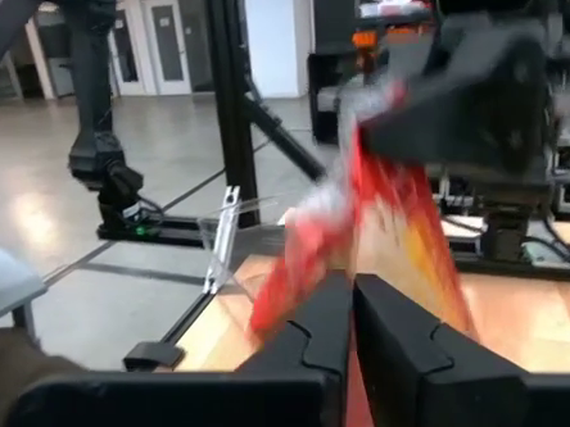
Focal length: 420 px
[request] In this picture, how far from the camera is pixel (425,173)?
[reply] 15 cm.
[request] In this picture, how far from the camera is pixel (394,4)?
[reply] 210 cm.
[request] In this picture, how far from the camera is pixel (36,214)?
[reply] 304 cm.
